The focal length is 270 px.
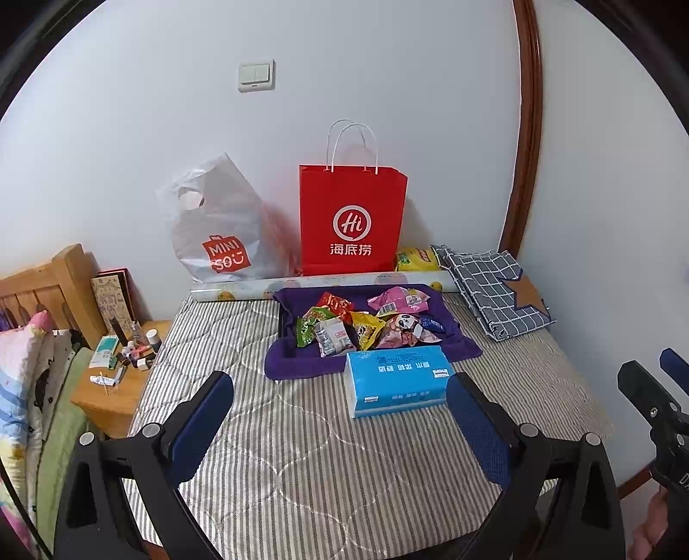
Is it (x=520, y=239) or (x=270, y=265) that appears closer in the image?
(x=270, y=265)

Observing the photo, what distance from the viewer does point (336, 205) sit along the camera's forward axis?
54.0 centimetres

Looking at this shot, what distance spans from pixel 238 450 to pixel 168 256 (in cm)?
61.1

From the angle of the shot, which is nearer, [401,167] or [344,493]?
[344,493]

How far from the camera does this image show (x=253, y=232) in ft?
1.671

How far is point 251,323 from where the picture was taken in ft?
1.686

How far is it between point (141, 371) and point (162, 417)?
0.371 meters

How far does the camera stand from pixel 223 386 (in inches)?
3.82

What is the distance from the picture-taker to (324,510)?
0.239 m

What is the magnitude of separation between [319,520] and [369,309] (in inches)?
16.25

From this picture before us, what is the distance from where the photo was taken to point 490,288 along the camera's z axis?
602 millimetres

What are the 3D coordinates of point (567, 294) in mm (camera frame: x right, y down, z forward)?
(642, -14, 540)

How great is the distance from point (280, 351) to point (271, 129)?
1.674 feet

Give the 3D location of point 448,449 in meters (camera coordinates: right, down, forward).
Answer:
(0.153, 0.212, 0.307)

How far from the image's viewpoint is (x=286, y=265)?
24.38 inches

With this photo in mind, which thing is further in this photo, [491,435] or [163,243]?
[163,243]

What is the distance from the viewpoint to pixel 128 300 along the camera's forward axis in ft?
2.164

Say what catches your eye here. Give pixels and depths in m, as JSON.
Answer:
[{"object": "blue tissue pack", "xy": [396, 381], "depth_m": 0.342}, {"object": "purple cloth", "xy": [301, 365], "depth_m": 0.396}, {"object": "striped bed", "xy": [301, 452], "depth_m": 0.304}]
